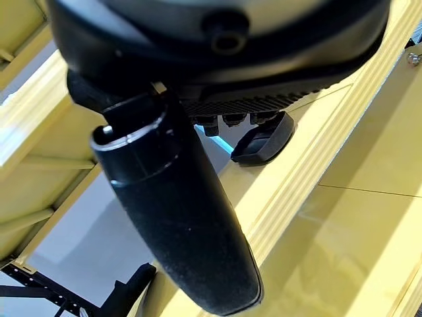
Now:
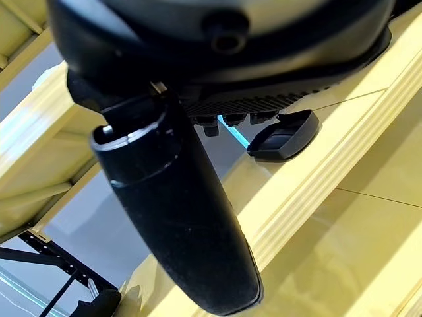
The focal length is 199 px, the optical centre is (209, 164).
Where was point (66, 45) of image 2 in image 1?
on the gripper
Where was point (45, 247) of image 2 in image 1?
[30, 279]
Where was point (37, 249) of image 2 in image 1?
[23, 282]
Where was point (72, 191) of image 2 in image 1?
[55, 216]
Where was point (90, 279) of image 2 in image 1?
[81, 308]
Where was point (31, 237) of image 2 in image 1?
[16, 270]
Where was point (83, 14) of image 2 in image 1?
on the gripper
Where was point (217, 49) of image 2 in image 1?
on the gripper
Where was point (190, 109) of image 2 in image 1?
on the gripper
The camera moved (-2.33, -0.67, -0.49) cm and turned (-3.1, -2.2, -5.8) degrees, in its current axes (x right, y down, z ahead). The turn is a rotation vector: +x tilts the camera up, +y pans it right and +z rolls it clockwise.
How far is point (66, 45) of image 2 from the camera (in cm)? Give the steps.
Match in image 1: it moves with the camera, so can't triangulate
Estimated depth ≈ 4.9 cm
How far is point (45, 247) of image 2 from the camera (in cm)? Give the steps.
Match in image 1: (30, 279)
Lens distortion: small
With the camera's turn undone = (30, 279) rotated by (3.1, 2.2, 5.8) degrees = (38, 245)
Parallax in x = 38 - 45 = -7 px, too small to triangulate
Estimated depth ≈ 70.9 cm
